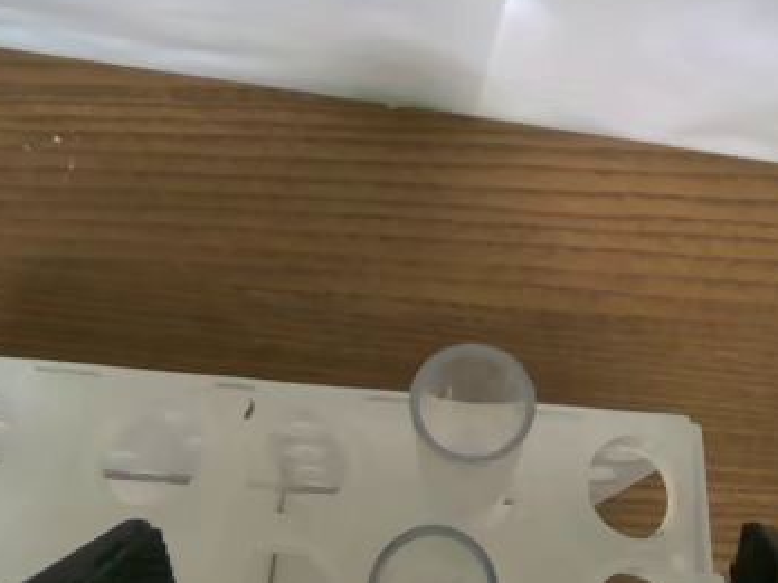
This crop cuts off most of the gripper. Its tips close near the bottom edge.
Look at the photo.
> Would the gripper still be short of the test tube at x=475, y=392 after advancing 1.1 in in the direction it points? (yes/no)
yes
